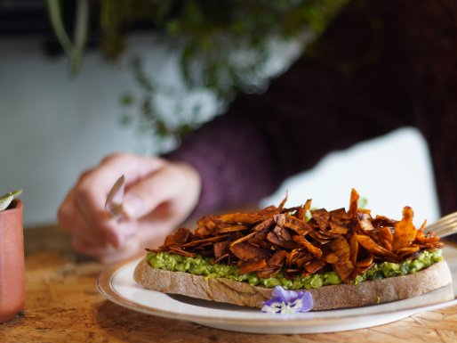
Input: If I drew a straight line from the open-faced sandwich seen at [300, 257] to the cream ceramic plate seen at [251, 320], how long would it be? Answer in m. Roughly is fine.
Output: The estimated distance from the cream ceramic plate seen at [251, 320] to the open-faced sandwich seen at [300, 257] is 0.07 m.
Input: If I drew a straight line from the bread crust seen at [320, 293] to the surface at [293, 249], how long would it be? Answer in m. Roughly is fine.
Output: The estimated distance from the surface at [293, 249] to the bread crust seen at [320, 293] is 0.03 m.
Input: If I drew a straight line from the surface at [351, 241] to the surface at [298, 253], how long would it be? Answer in m. Roughly is fine.
Output: The estimated distance from the surface at [298, 253] to the surface at [351, 241] is 0.03 m.
Input: How far does the cream ceramic plate lie from the point of view of this shot? Answer in m. Roughly is fine.
Output: Seen from the camera, the cream ceramic plate lies at a depth of 0.58 m.
Input: Estimate the distance from the camera to the bread crust. Answer in m. Roughly is fine.
Output: Along the camera's viewing axis, the bread crust is 0.64 m out.
Input: Camera-to-open-faced sandwich range? Answer in m. Roughly is fine.
Output: The z-distance from the camera to the open-faced sandwich is 0.64 m.
Input: Report the depth value at the surface at [391, 270]. Answer in m. Roughly is fine.
Output: From the look of it, the surface at [391, 270] is 0.64 m from the camera.
